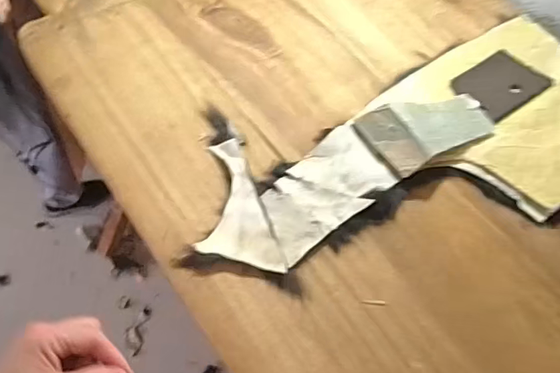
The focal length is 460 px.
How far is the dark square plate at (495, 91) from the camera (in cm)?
69.1
